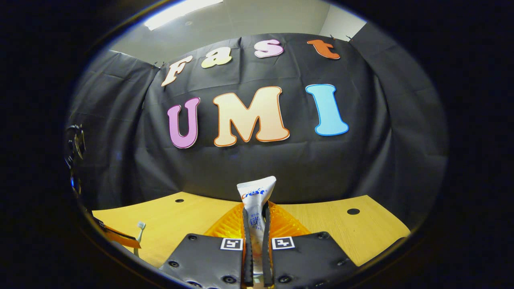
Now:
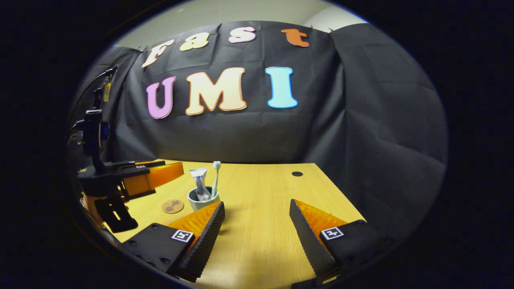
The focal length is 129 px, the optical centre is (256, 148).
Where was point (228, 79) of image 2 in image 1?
[263, 102]
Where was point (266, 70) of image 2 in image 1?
[307, 88]
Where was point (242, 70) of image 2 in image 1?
[279, 89]
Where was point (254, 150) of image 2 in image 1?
[300, 189]
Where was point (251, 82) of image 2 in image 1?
[291, 104]
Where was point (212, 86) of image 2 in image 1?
[245, 110]
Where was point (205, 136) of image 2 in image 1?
[240, 172]
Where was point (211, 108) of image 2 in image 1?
[246, 139]
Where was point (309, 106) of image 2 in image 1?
[359, 130]
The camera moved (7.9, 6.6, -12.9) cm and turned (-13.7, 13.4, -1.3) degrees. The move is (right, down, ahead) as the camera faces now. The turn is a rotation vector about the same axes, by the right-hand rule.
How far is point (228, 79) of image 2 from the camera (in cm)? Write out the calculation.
Same point in image 1: (263, 102)
Lens distortion: too large to triangulate
Estimated depth ~ 63.8 cm
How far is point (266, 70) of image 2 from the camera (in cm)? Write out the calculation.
Same point in image 1: (307, 88)
Lens distortion: too large to triangulate
Estimated depth ~ 62.1 cm
